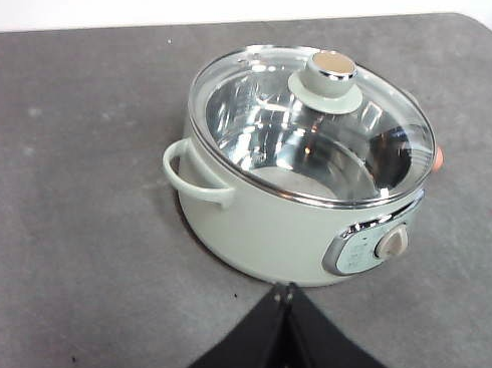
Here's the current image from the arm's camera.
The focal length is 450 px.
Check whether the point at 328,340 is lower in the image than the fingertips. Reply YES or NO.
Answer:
YES
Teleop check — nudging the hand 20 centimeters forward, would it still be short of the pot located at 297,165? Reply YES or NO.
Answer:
YES
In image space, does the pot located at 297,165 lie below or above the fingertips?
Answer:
above
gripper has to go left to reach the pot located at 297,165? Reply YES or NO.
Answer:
NO
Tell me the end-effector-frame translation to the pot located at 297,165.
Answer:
1.6 centimeters right, 7.6 centimeters down and 42.1 centimeters forward
